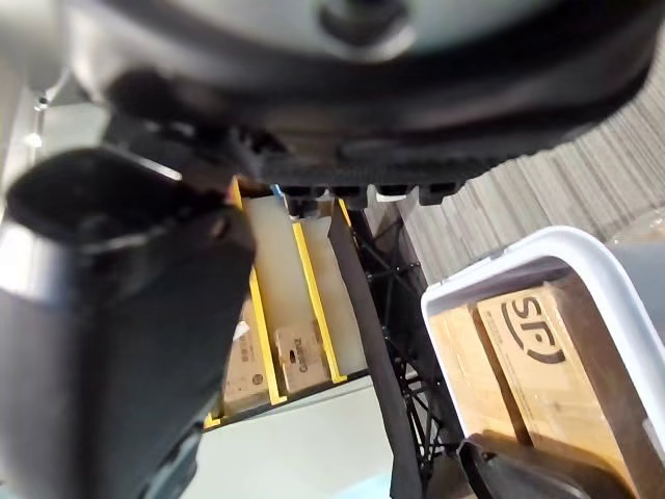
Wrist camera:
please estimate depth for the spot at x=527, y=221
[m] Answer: ~1.042 m.
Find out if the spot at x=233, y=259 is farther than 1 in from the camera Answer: Yep.
